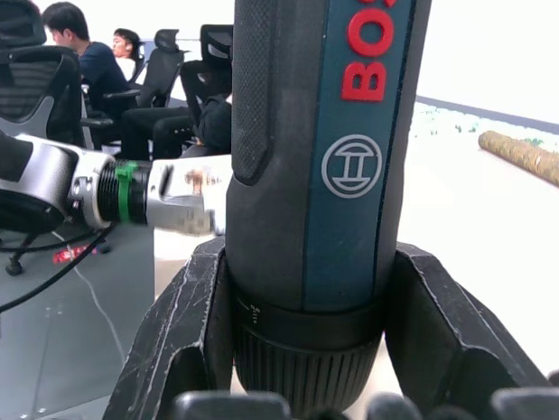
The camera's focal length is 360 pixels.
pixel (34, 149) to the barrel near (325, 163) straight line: 27 cm
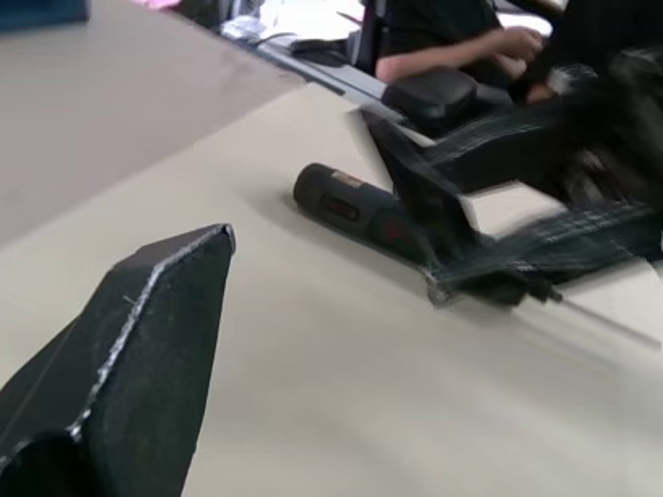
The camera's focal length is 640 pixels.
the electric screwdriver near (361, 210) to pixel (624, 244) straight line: 27 cm
